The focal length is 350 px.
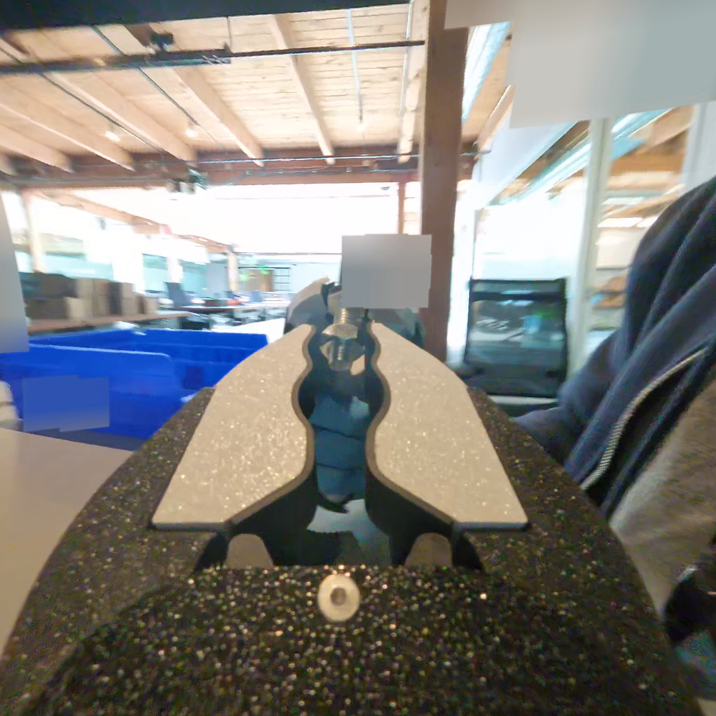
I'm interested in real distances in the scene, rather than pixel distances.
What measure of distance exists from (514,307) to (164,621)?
1761mm

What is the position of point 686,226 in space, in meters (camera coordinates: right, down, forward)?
(0.233, -0.093, 0.264)

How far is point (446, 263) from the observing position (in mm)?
1771

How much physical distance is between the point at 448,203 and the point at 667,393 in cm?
172.1

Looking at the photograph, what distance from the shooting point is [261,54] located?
3.08 metres

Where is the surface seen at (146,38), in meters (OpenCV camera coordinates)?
(-1.941, -2.906, 3.147)

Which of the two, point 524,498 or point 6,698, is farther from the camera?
point 524,498

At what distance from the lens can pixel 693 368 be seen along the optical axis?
0.598 ft

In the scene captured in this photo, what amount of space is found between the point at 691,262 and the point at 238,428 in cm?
30.7

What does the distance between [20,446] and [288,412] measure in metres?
0.46

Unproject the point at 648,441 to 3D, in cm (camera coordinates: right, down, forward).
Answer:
(15.0, 4.4, 19.1)

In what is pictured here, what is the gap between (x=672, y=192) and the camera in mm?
4035

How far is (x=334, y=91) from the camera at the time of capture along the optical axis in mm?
4387

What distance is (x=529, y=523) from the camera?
64mm

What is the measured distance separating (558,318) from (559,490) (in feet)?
5.73

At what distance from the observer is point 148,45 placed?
3.21 m

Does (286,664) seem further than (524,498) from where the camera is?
No

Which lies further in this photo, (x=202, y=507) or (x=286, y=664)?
(x=202, y=507)

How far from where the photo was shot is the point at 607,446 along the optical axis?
0.23 m

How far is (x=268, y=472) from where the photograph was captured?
0.07 metres

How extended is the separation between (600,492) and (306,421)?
23.5 cm
